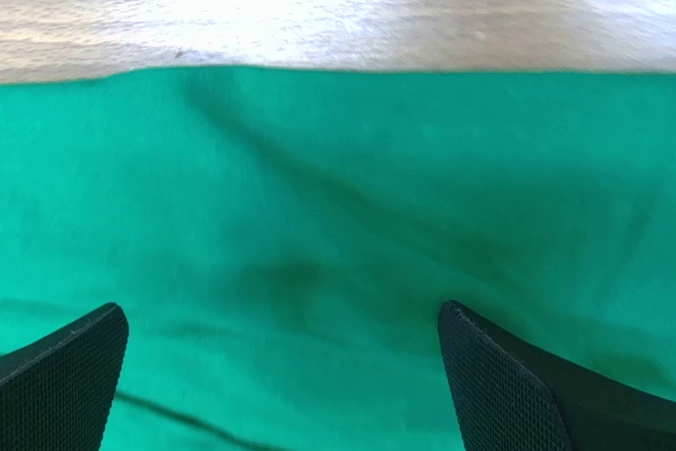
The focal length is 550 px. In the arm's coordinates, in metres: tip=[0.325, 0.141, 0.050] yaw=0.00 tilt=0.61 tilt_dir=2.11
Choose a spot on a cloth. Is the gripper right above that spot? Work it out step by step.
Cloth: at (277, 205)
Going straight down, the gripper lands at: (321, 268)
Gap right in the picture ≈ -0.015 m
Gap up in the picture ≈ 0.020 m
Picture right, in the arm's axes = (cos(yaw), sin(yaw)) = (cos(0.00), sin(0.00)) = (1.000, 0.000)
Picture up, in the arm's axes = (-sin(yaw), cos(yaw)) = (0.000, 1.000)
Move = gap right × picture right + gap up × picture up = -0.015 × (1.000, 0.000) + 0.020 × (0.000, 1.000) = (-0.015, 0.020) m
Goal = tip + move = (0.325, 0.141) + (-0.015, 0.020) = (0.310, 0.161) m
Distance to move = √((-0.015)² + 0.020²) = 0.025 m
Lined up (within 0.02 m)? 0.025 ≥ 0.02, so no
